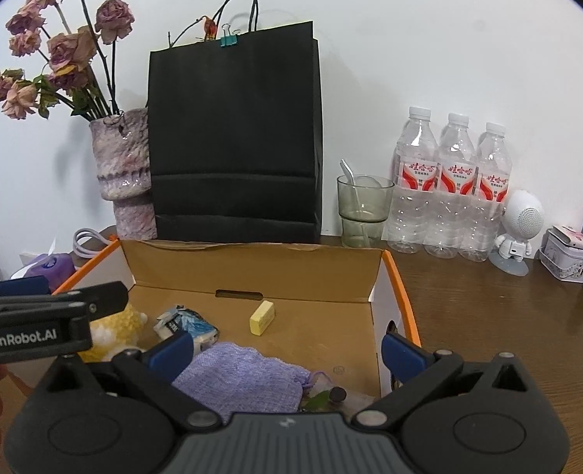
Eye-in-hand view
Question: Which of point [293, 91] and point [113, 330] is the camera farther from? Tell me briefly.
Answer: Point [293, 91] sits farther back.

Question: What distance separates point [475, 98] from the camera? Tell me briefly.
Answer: 351 mm, roughly.

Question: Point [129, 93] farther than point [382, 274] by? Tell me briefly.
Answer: Depth difference is 186 mm.

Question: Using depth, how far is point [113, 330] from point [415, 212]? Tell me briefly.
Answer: They're about 408 mm apart.

